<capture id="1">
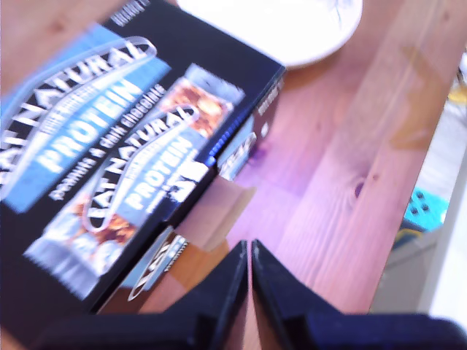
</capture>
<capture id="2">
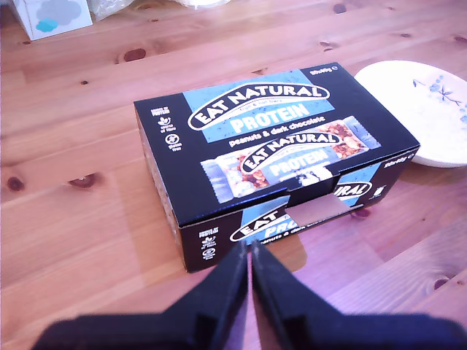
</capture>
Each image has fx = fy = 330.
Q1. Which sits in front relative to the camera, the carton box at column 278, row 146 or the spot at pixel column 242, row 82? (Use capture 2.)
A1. The carton box at column 278, row 146.

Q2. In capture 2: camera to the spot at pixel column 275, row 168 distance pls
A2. 27.5 cm.

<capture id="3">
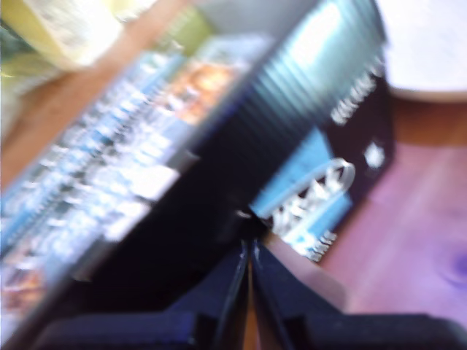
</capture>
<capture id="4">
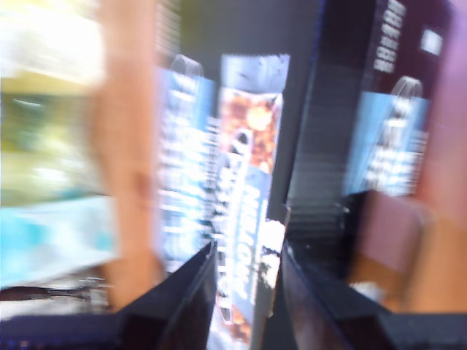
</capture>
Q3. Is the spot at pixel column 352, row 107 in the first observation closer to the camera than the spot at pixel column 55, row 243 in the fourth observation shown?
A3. Yes.

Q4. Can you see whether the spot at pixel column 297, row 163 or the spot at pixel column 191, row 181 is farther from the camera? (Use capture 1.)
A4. The spot at pixel column 297, row 163.

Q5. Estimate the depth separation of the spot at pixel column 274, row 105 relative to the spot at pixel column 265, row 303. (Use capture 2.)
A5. 22.8 cm.

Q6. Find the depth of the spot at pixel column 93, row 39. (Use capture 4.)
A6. 44.0 cm.

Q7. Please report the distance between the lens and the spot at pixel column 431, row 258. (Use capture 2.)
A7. 33.6 cm.

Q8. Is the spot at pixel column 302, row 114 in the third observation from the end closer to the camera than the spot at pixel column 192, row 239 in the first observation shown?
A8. No.

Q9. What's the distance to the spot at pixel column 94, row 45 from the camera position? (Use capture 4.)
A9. 44.1 cm.

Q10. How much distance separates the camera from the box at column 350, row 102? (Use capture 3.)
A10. 13.8 cm.

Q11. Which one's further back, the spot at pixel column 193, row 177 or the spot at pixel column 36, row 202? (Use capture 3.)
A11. The spot at pixel column 36, row 202.

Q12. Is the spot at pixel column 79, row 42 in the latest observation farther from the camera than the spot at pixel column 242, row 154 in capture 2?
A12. Yes.

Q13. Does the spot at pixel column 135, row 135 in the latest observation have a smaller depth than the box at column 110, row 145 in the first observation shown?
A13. No.

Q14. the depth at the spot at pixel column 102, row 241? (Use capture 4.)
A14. 52.1 cm.

